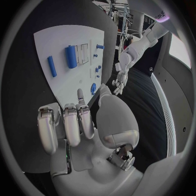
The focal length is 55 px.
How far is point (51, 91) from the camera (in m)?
0.146
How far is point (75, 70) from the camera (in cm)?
21.2
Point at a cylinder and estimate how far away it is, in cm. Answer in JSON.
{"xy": [70, 56], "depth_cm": 14.2}
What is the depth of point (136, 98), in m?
1.073
